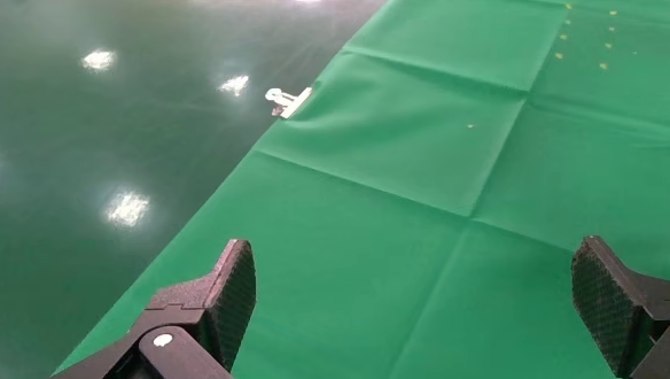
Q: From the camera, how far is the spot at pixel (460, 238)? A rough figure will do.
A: Around 57 cm.
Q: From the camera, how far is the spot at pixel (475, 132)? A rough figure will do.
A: Around 67 cm.
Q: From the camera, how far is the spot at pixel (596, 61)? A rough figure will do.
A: Around 75 cm.
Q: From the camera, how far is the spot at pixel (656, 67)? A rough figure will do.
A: Around 73 cm.
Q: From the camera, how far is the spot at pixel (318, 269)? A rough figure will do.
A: Around 56 cm.
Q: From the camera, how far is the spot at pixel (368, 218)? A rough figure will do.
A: Around 59 cm.
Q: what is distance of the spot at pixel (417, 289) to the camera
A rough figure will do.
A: That's 53 cm.
